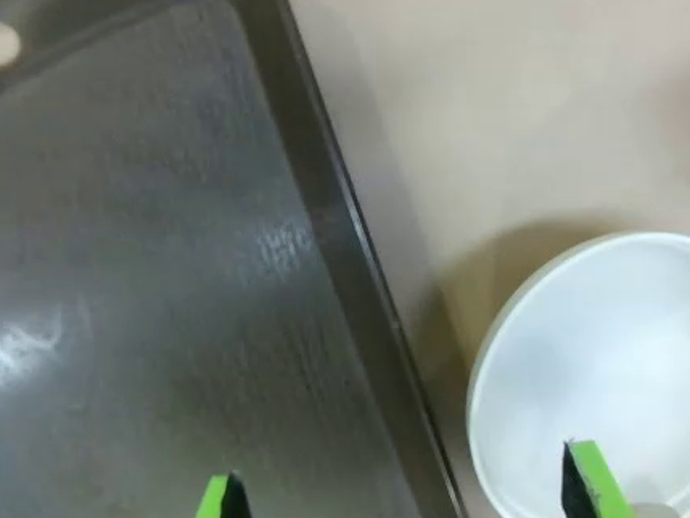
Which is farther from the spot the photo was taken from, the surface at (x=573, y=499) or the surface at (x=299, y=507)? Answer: surface at (x=299, y=507)
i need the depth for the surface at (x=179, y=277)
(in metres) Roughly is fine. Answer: 0.20
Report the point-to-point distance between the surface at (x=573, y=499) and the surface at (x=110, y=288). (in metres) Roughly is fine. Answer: 0.17
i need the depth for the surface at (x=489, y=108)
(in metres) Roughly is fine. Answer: 0.21
